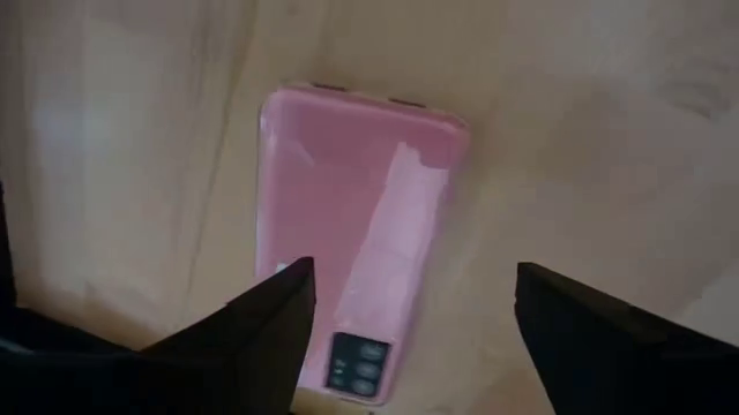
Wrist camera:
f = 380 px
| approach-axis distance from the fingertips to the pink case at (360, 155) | 3.7 cm. |
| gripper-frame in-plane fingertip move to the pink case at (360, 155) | Left: 1.4 cm, up: 2.8 cm. |
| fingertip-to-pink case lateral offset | Left: 1.4 cm. |
